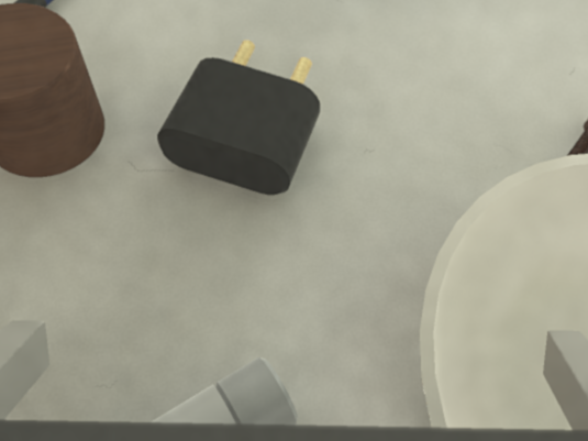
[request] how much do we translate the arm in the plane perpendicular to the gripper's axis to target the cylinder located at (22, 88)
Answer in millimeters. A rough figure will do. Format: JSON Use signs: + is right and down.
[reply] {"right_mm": -68, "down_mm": -52}
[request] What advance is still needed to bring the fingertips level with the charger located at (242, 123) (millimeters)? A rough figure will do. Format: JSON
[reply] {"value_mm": 50}
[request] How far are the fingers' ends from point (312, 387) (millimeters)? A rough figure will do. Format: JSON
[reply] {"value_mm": 27}
